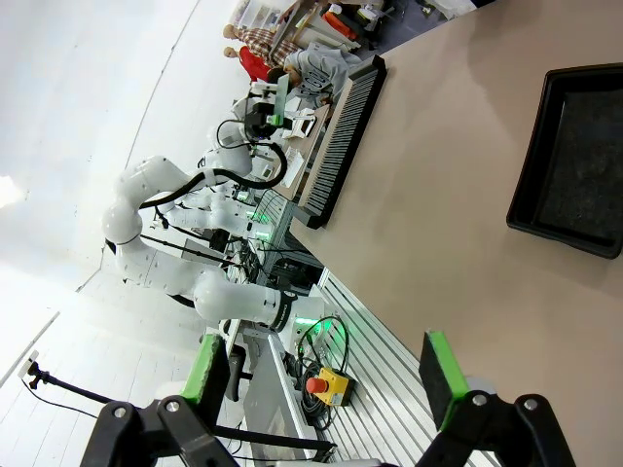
depth of the slotted rack seen at (342, 137):
91 centimetres
farther item, the black tray seen at (574, 165) vs pixel (54, 425):
pixel (54, 425)
depth of the PCB seen at (278, 96):
86 centimetres
